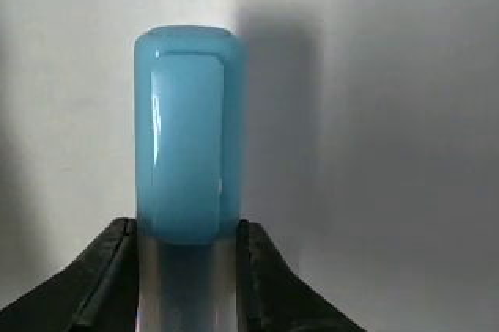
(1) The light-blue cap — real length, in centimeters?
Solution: Approximately 4.7 centimeters.
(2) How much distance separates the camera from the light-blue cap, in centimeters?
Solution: 12.5 centimeters or so.
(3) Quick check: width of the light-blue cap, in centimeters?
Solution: The light-blue cap: about 2.3 centimeters.
